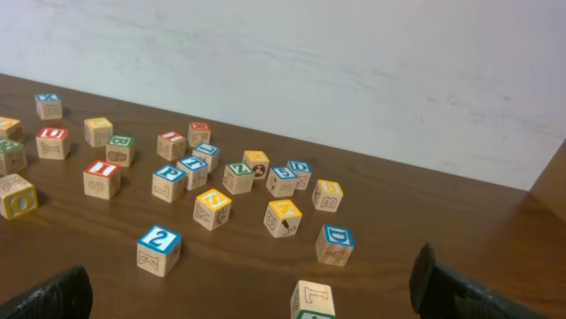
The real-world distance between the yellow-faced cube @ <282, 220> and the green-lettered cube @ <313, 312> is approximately 11.6 cm.
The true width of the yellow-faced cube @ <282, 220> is 4.5 cm.
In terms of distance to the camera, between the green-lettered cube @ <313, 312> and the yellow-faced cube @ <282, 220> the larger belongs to the yellow-faced cube.
